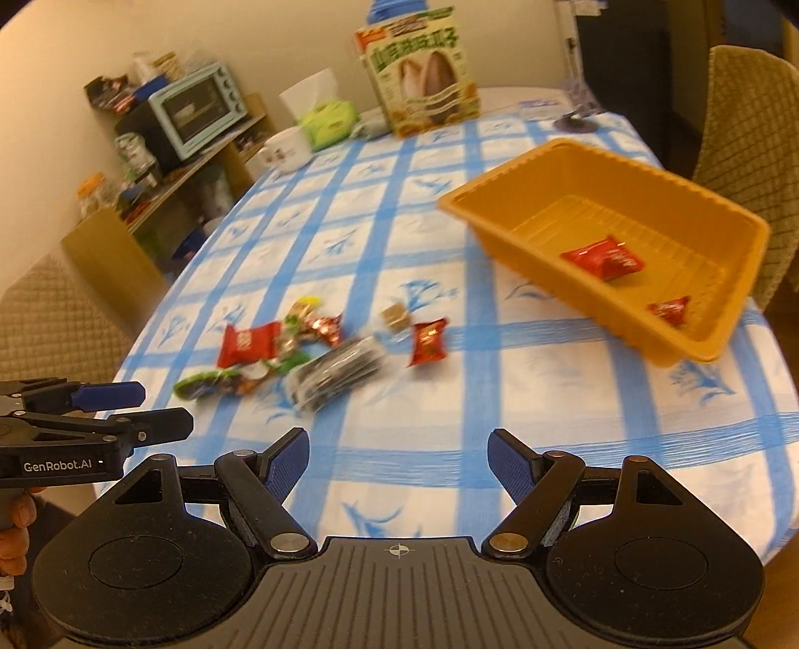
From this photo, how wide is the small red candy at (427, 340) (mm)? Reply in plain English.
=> From the image, the width of the small red candy at (427, 340) is estimated at 26 mm.
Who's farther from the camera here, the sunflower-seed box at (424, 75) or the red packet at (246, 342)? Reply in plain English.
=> Between the sunflower-seed box at (424, 75) and the red packet at (246, 342), the more distant from the lens is the sunflower-seed box.
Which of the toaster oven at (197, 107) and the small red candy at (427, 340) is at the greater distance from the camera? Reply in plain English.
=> Of the pair the toaster oven at (197, 107) and the small red candy at (427, 340), the one farther out is the toaster oven.
